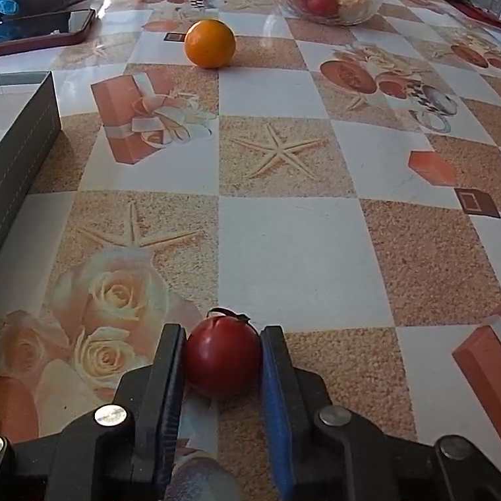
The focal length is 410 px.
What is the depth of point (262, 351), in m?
0.111
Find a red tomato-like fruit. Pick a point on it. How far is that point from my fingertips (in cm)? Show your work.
Where the fingertips would meet: at (218, 343), depth ~ 13.1 cm
Red tomato-like fruit: at (222, 358), depth ~ 10.5 cm
Ahead = object depth - fingertip depth = 10.5 - 13.1 = -2.6 cm
Right of the fingertips ~ 0.1 cm
Down from the fingertips ~ -0.3 cm
Total distance = sqrt(ahead**2 + right**2 + down**2) = sqrt((-2.6)**2 + 0.1**2 + (-0.3)**2) = 2.6 cm
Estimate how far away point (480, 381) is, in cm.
11.9
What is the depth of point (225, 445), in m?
0.106
